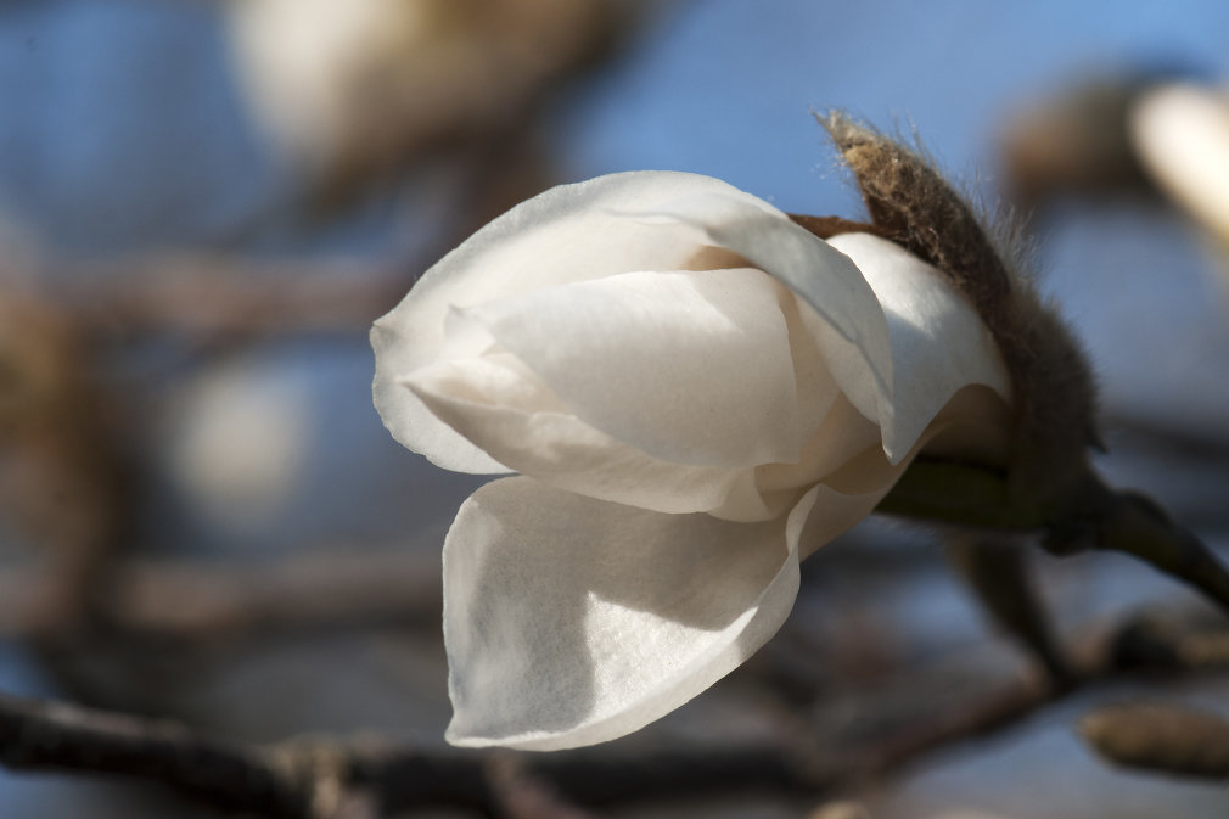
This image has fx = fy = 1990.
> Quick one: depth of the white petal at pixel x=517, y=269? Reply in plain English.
Around 0.130 m.
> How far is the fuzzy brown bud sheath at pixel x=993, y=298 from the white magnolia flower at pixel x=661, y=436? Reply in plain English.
0.029 m
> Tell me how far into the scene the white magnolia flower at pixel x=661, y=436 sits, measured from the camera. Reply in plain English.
About 0.124 m.
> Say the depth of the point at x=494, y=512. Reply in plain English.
Close to 0.131 m.
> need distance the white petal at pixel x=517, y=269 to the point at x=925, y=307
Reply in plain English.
About 0.027 m.
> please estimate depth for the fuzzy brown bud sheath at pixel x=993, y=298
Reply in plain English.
I'd say 0.140 m.
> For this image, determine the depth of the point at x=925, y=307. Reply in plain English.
Roughly 0.133 m from the viewpoint.
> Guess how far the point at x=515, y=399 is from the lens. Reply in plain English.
Around 0.127 m.
